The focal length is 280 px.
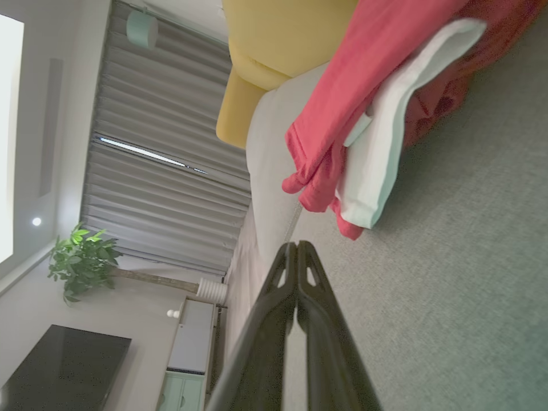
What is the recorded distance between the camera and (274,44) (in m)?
0.95

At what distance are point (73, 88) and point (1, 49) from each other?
0.97m

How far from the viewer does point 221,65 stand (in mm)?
3407

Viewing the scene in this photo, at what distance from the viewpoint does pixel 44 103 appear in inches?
118.77

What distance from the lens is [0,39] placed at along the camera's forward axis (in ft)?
7.47

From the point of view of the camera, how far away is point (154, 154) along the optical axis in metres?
3.66

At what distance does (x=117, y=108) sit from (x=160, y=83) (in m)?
0.59

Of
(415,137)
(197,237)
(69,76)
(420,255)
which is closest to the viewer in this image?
(420,255)

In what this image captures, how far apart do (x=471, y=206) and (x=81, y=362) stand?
307.5 cm

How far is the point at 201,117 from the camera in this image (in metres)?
3.58

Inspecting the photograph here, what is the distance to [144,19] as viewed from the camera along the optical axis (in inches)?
108.31

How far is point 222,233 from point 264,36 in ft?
11.10

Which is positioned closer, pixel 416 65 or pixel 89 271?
pixel 416 65

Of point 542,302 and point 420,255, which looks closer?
point 542,302

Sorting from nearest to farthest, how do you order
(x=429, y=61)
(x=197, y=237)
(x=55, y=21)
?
(x=429, y=61), (x=55, y=21), (x=197, y=237)

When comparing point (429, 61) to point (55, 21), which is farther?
point (55, 21)

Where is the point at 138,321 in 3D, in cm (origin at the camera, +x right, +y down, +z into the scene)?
(-146.5, 125.1, 303.7)

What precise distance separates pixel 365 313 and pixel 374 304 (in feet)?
0.04

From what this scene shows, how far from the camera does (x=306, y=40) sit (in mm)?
741

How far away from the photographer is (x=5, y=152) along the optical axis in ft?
8.77

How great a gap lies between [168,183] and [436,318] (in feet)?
12.97

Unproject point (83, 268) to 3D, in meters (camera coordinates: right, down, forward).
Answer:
(-2.023, 0.674, 3.057)

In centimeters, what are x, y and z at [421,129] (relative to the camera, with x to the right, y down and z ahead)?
(9.8, -5.1, 18.5)
